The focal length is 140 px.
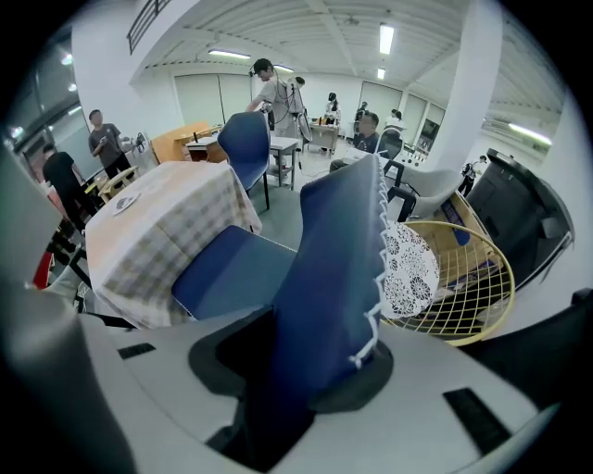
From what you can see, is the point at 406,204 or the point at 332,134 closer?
the point at 406,204

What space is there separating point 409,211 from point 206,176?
848mm

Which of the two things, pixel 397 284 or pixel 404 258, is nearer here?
pixel 397 284

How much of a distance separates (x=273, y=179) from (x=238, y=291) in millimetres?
1710

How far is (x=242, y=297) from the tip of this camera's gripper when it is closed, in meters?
0.355

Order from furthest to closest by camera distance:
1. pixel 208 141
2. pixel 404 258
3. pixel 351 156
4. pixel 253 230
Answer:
pixel 208 141 > pixel 351 156 > pixel 253 230 > pixel 404 258

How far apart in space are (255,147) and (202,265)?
2.975 feet

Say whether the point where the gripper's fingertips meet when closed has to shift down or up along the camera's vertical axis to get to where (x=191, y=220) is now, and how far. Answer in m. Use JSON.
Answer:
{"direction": "up", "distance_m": 0.116}

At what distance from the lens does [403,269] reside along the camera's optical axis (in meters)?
0.429

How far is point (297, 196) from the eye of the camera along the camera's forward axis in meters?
1.494

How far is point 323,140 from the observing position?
3.014 meters

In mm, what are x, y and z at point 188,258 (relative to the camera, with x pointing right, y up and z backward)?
(-381, -70, -439)

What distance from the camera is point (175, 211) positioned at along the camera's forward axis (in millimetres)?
342

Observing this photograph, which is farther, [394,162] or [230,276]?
[394,162]

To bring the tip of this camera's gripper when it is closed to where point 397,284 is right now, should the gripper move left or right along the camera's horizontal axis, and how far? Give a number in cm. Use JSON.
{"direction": "right", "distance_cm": 35.5}

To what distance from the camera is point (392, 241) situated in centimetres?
50.0

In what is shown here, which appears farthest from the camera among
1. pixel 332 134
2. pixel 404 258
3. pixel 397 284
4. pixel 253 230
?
pixel 332 134

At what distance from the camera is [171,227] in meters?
0.345

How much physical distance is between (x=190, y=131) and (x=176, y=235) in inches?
180.56

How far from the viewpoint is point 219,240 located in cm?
54.5

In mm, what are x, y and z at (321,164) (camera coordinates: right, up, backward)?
(625, 1642, -2808)

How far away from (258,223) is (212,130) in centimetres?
453.9

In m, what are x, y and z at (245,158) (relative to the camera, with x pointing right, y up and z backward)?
(-0.391, 0.656, -1.013)

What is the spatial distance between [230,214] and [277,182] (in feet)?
4.318

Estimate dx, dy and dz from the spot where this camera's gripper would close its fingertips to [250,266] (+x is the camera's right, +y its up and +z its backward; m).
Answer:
(-0.142, -0.041, -0.368)

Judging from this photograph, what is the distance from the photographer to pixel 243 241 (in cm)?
54.7

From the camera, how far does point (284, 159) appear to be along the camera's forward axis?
147.2cm
